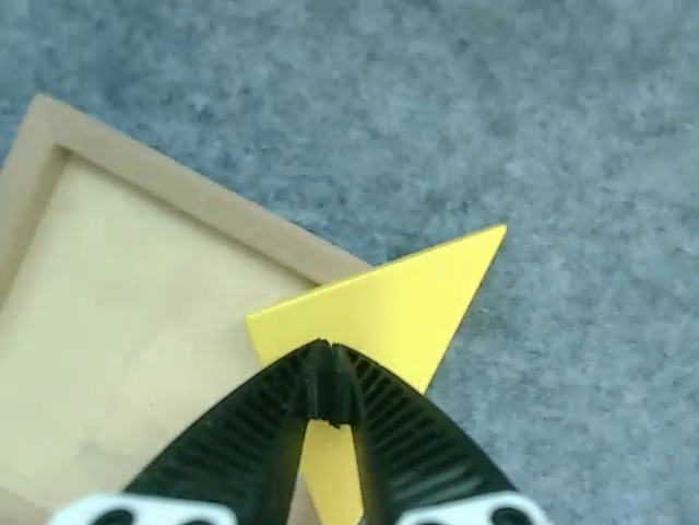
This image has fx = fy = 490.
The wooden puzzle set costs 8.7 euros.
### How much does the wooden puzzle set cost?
It costs 8.7 euros.

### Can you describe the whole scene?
A shallow wooden tray with a raised rim sits at the left on a mottled blue-grey, carpet-like surface. A flat yellow piece with a sharp point lies partly over the tray and partly beyond its rim. Two black ribbed gripper fingers reach in from the bottom, covering part of the yellow piece.

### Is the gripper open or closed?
The gripper is closed, with its fingertips together.

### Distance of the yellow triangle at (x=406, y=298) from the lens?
0.122 m.

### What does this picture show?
A black gripper is positioned over a flat yellow pointed piece that overlaps the edge of a pale wooden tray on a blue-grey surface.

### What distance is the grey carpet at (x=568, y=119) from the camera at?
0.126 m.

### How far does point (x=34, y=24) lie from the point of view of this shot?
0.130 m.

